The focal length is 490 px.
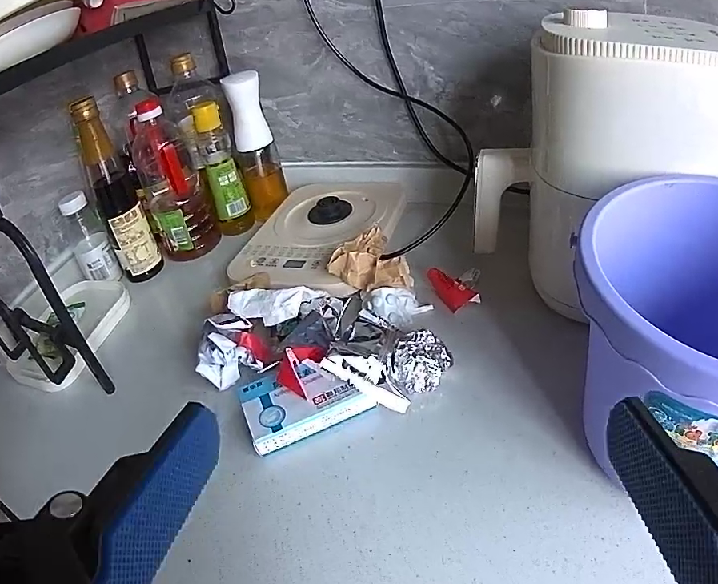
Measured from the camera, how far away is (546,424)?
348 millimetres

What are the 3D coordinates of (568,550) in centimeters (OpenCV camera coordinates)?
(13.0, 17.0, 26.6)

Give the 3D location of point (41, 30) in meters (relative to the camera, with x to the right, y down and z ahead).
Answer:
(-0.299, -0.228, 0.333)

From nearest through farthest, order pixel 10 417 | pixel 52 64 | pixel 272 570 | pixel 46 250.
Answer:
pixel 272 570 → pixel 52 64 → pixel 10 417 → pixel 46 250

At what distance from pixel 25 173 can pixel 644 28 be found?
2.336 feet

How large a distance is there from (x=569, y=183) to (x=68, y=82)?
2.112 ft

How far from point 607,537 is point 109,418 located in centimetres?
44.3

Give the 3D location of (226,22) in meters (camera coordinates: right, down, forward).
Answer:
(-0.193, -0.369, 0.594)

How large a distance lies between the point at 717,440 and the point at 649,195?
168 mm

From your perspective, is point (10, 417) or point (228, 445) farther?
point (10, 417)

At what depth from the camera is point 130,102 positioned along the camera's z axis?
60.0 centimetres

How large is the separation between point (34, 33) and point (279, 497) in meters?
0.446

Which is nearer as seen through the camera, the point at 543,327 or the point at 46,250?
the point at 543,327

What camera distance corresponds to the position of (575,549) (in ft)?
0.869

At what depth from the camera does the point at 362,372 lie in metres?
0.380

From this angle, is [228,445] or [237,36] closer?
[228,445]

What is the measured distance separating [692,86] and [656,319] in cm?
17.9

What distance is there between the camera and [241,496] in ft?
1.143

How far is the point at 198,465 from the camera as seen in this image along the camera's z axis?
0.100 meters

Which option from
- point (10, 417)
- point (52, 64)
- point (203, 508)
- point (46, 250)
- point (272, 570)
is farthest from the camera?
point (46, 250)

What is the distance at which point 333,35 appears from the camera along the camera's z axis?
560 mm

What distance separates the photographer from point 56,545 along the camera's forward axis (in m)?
0.059

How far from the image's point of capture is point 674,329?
1.083ft
